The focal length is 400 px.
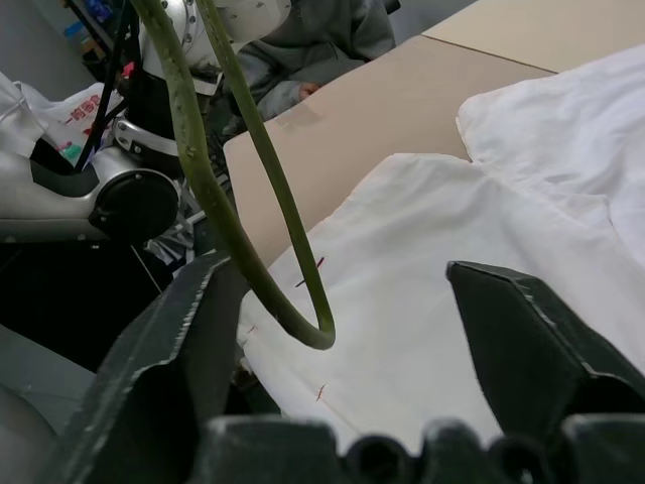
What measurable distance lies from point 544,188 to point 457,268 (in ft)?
0.726

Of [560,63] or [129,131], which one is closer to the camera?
[129,131]

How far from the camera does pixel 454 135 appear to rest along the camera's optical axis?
0.405 meters

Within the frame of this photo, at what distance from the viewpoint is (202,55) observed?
0.926 ft

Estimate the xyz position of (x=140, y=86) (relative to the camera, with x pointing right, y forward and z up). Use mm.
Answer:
(-128, 283, 111)

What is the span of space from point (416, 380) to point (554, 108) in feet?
0.898

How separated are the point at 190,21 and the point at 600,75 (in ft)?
1.160

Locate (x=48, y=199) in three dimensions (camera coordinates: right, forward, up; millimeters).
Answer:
(-200, 292, 32)

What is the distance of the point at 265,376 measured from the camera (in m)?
0.289

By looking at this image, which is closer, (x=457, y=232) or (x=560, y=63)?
(x=457, y=232)

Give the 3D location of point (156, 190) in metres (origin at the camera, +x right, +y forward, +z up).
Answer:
(-0.125, 0.306, 0.040)

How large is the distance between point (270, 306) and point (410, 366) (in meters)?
0.188

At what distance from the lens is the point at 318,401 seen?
0.845ft

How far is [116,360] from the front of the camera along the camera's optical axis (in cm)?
6.0

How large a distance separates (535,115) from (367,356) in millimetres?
260

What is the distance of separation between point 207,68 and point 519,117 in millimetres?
269

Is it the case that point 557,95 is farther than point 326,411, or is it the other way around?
point 557,95

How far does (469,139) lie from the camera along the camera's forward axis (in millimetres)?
361

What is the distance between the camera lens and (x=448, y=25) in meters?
0.643

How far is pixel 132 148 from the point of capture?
0.299 metres

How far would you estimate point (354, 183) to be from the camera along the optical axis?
424 mm
